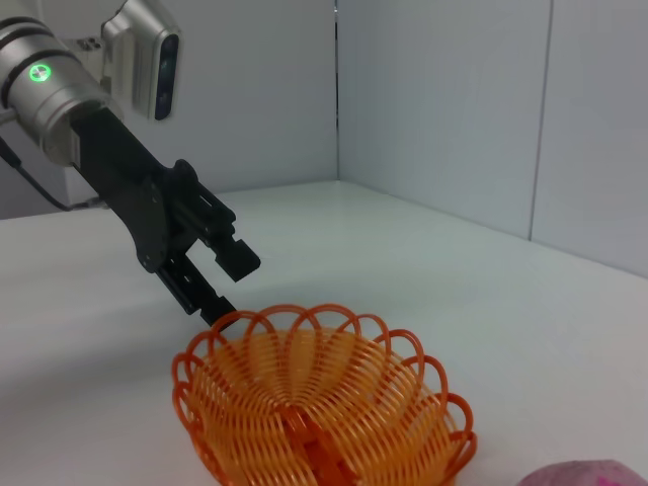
Pixel (592, 236) — depth? Round it. Tell me briefly.

It's 23 in away.

the depth at pixel (218, 368)? Round it. Tell me briefly.

Its depth is about 13 in.

how far away is the basket located at (315, 406) from the camera in this shot
Round it. Tell me briefly.

The depth is 13 in.

If you measured from the camera, would pixel (533, 113) or pixel (435, 460) be closer? Tell me briefly.

It looks like pixel (435, 460) is nearer.

Of pixel (513, 172) and pixel (227, 343), is the latter farther from the camera? Yes or no?

no

